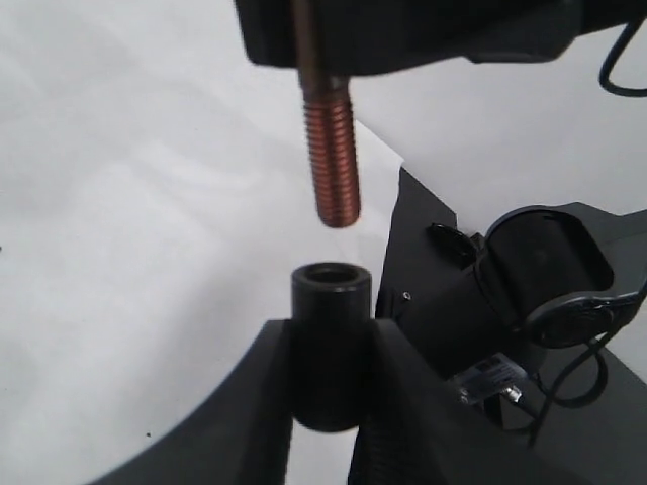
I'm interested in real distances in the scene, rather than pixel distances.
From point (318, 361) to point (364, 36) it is 64 mm.
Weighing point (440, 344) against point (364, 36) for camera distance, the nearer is point (364, 36).
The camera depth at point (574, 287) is 325 mm.
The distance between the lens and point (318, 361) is 104 mm.
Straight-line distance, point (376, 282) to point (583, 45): 368 mm.
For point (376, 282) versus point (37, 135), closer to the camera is point (37, 135).
